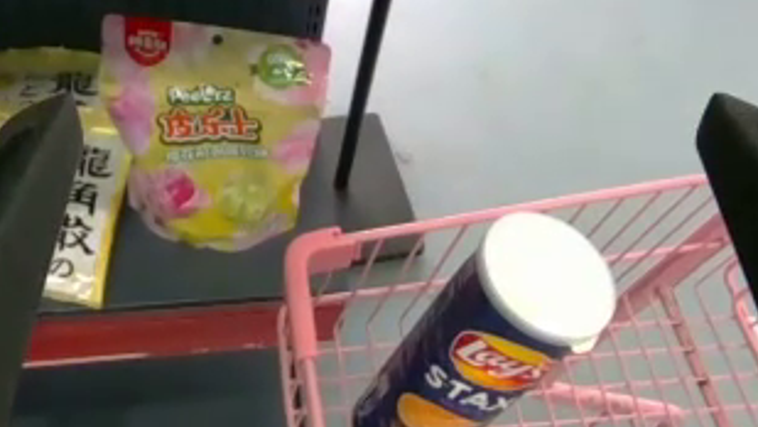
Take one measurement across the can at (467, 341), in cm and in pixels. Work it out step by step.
Real size ≈ 6.2 cm
Edge pixels: (428, 310), (528, 389)
Apparent size = sqrt((528 - 428)^2 + (389 - 310)^2) = 127 px
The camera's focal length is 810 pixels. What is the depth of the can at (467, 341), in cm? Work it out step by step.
Distance from the camera = focal length * real size / apparent size = 810 * 6.2 / 127 = 39.5 cm
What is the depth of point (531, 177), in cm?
156.0
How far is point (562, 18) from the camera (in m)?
1.84
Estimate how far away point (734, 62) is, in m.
1.82
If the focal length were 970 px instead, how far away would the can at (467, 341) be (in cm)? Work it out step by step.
Distance from the camera = focal length * real size / apparent size = 970 * 6.2 / 127 = 47.4 cm
